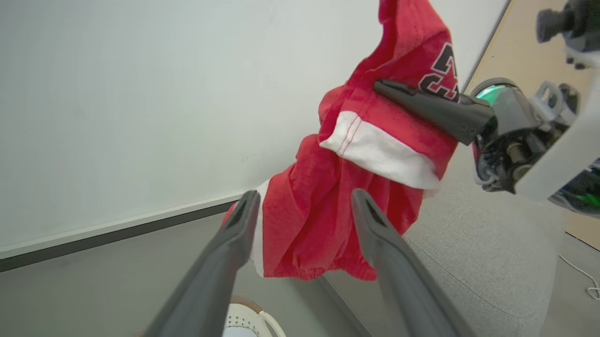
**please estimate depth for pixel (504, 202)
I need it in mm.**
509 mm.

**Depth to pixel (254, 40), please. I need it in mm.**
576 mm.

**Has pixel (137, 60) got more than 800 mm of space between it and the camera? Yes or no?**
No.

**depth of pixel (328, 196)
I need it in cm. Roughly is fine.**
18 cm.

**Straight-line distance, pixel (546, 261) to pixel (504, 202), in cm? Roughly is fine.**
15 cm.

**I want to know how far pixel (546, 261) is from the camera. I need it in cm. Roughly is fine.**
39 cm.

